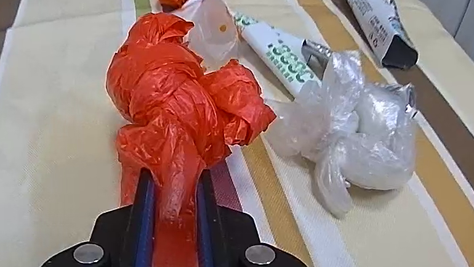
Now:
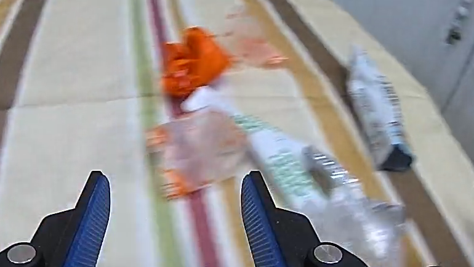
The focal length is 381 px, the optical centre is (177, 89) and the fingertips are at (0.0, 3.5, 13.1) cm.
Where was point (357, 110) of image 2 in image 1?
[355, 13]
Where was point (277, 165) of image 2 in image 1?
[276, 53]
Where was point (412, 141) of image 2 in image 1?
[414, 42]
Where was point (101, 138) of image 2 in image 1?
[96, 44]
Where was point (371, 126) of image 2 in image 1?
[369, 24]
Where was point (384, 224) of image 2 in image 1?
[390, 100]
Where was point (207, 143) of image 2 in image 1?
[201, 32]
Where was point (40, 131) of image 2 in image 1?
[36, 44]
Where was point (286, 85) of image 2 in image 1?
out of view
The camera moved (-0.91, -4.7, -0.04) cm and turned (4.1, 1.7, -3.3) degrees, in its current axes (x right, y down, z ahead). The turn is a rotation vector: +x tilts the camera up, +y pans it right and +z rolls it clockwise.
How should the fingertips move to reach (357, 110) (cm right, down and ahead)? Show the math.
Match in image 1: (355, 13)
Lens distortion: too large to triangulate
Estimated depth ≈ 27.1 cm
Right of the camera ≈ 14.0 cm
Down from the camera ≈ 1.7 cm
From the fingertips = (right, down, depth) − fingertips = (14.0, 1.7, 27.1) − (0.0, 3.5, 13.1) = (14.0, -1.8, 14.0) cm
Between the fingers? no
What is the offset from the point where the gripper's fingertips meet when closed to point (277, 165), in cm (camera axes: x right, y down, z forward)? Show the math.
Match in image 1: (276, 53)
Lens distortion: small
With the camera's turn undone = (276, 53) rotated by (-4.1, -1.7, 3.3) degrees = (265, 86)
Parallax in y = 86 − 165 = -79 px
Pixels from centre = 86 − 89 = -3 px
Depth = (focal length × move down − pixels from centre × move ahead) ÷ parallax = (381 × (-4.7) − (-3) × (-0.04)) ÷ (-79) = (-1790.7 − 0.12) ÷ (-79) = -1790.82 ÷ (-79) = 22.7 cm
Right of the camera ≈ 6.2 cm
Down from the camera ≈ 4.7 cm
From the fingertips = (right, down, depth) − fingertips = (6.2, 4.7, 22.7) − (0.0, 3.5, 13.1) = (6.2, 1.2, 9.6) cm
Between the fingers? no
